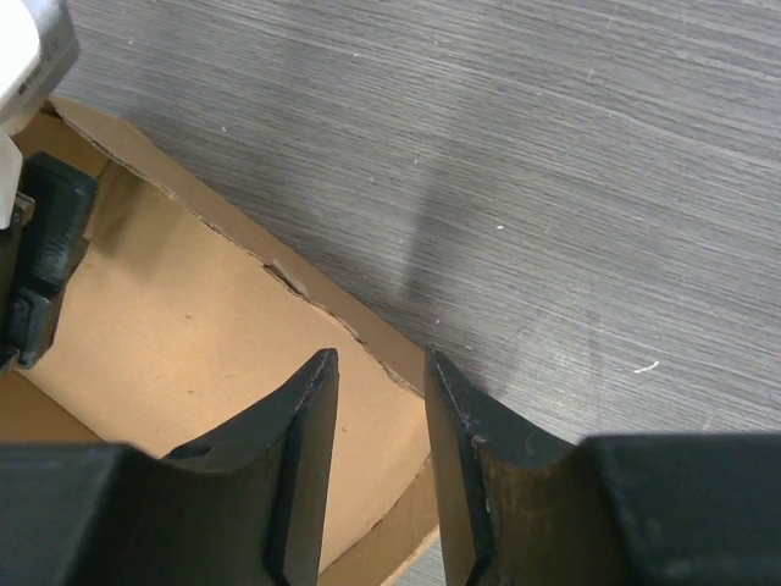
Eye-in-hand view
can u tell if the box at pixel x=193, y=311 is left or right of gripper Left.
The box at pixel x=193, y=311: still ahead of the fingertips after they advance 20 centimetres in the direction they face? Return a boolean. False
